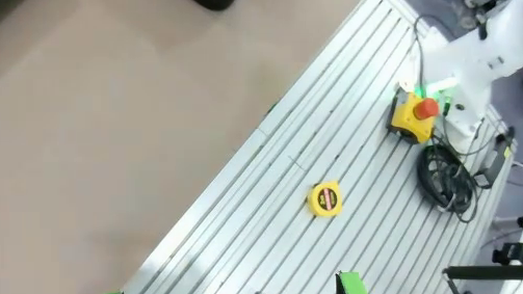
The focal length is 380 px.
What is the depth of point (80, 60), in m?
0.439
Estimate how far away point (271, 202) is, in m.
0.634
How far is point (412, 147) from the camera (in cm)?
72.7
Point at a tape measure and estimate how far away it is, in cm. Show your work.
Location: (323, 198)
Endpoints: (324, 183), (324, 216)
Size in pixels = 216 − 183 = 33 px
Physical size ≈ 5.7 cm
Depth = focal length × physical size / size in pixels = 380 × 5.7 / 33 = 65.6 cm
